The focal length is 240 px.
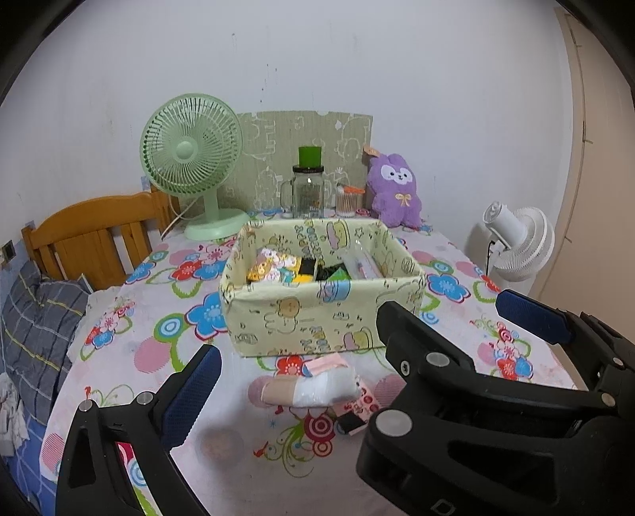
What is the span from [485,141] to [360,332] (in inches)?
32.90

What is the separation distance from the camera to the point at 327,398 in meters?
0.190

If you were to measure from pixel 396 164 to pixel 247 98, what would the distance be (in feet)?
1.446

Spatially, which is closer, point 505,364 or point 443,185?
point 505,364

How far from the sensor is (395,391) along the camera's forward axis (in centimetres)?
22.0

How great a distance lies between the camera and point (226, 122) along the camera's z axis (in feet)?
1.174

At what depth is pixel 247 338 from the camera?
0.226 m

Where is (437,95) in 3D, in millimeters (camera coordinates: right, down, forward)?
(354, -549, 520)

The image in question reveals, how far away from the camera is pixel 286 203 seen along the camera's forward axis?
0.665 metres

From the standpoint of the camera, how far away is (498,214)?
0.592m

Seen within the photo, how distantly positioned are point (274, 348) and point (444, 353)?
202mm

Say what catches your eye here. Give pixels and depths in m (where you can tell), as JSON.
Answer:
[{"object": "purple plush rabbit", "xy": [395, 191], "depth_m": 0.561}, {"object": "green desk fan", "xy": [193, 159], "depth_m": 0.369}, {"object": "glass handled jar", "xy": [308, 195]}, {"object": "table", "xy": [131, 357], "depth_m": 0.229}, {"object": "pale yellow fabric box", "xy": [322, 310], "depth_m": 0.217}, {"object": "wooden headboard", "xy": [91, 230]}]

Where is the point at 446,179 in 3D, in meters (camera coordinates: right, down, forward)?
(0.414, -0.321, 0.679)

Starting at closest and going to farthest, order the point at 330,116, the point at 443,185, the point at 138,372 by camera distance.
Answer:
the point at 138,372, the point at 330,116, the point at 443,185

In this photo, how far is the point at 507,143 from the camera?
60.5cm

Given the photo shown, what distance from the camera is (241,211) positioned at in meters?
0.601
